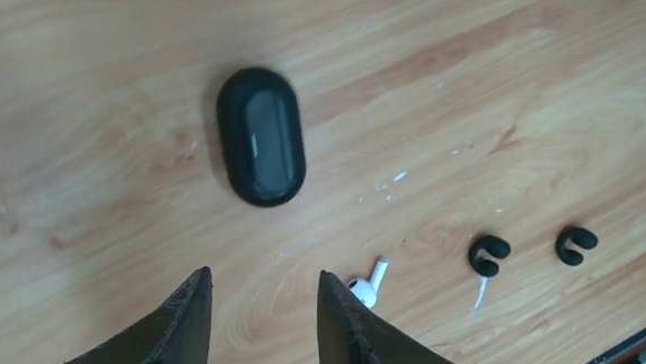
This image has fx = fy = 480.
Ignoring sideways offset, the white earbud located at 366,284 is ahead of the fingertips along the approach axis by 6.9cm.
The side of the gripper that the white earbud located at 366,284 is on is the right.
